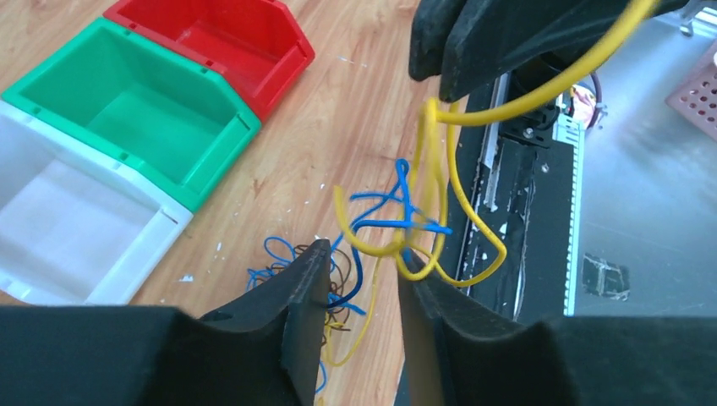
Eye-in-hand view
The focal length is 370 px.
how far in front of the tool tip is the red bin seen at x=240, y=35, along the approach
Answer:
Approximately 0.377 meters.
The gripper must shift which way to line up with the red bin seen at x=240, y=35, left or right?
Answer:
Left.
